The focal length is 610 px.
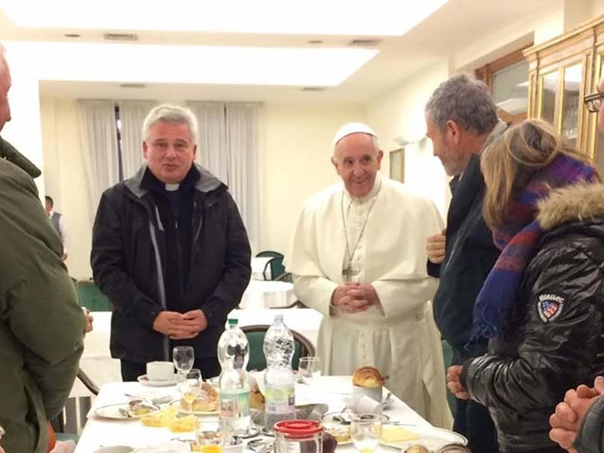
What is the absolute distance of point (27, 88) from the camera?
6.19 metres

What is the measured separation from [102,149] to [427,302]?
661 centimetres

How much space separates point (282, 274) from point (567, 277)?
19.4 ft

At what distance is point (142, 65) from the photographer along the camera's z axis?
6576 millimetres

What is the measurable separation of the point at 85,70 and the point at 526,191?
20.3ft

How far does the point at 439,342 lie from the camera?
9.39ft

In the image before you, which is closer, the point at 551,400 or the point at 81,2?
the point at 551,400

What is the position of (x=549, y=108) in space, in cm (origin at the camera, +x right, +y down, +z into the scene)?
(152, -73, 376)

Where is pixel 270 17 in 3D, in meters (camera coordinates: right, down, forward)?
(-0.26, -1.69, 4.94)

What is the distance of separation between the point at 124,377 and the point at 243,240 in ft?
2.59

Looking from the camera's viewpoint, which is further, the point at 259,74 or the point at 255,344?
the point at 259,74

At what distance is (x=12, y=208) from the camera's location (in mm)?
1403

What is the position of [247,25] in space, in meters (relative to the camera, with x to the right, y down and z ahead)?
(-0.45, -1.67, 5.06)

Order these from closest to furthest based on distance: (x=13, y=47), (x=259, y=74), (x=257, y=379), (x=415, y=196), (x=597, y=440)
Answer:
1. (x=597, y=440)
2. (x=257, y=379)
3. (x=415, y=196)
4. (x=13, y=47)
5. (x=259, y=74)

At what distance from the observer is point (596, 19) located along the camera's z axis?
314 cm

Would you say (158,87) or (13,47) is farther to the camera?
(158,87)

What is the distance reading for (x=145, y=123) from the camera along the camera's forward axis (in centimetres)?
278

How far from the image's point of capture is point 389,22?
5.05 metres

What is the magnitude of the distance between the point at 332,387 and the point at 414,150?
5.21m

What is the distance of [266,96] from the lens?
8.42m

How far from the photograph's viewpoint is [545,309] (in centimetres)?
141

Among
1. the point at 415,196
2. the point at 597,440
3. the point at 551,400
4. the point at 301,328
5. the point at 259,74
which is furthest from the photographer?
the point at 259,74

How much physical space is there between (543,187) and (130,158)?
765cm
